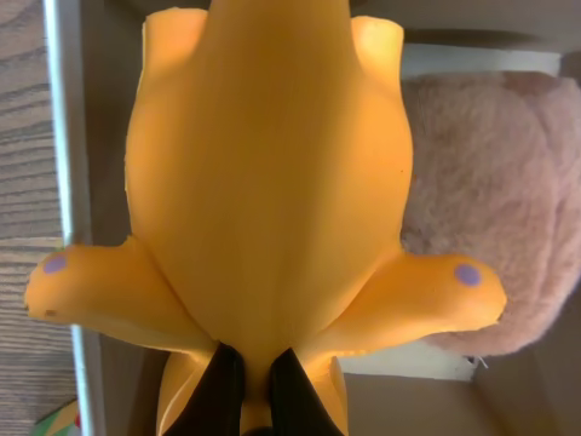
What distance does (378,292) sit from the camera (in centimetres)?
8.7

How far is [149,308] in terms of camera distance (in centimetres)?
8.0

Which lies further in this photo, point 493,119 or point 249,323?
point 493,119

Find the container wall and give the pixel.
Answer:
(63, 121)

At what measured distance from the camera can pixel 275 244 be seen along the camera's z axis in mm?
75

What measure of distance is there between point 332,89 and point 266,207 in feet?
0.085

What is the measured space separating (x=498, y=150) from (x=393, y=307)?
0.063m

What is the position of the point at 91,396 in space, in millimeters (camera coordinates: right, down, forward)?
(-59, 53, 112)

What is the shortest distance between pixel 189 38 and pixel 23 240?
0.585 feet

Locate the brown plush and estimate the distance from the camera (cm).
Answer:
(501, 207), 11.8 cm

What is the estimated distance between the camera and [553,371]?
176mm

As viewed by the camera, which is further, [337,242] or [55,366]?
[55,366]

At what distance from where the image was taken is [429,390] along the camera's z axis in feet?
0.757

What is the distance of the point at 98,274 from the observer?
0.078 m

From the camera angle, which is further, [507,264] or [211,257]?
[507,264]

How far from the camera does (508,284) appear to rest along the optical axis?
12.5 cm

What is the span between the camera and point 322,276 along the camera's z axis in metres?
0.079

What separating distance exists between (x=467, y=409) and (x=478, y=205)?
15.1cm

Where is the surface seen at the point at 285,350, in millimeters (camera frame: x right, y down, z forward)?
(-1, 28, 82)
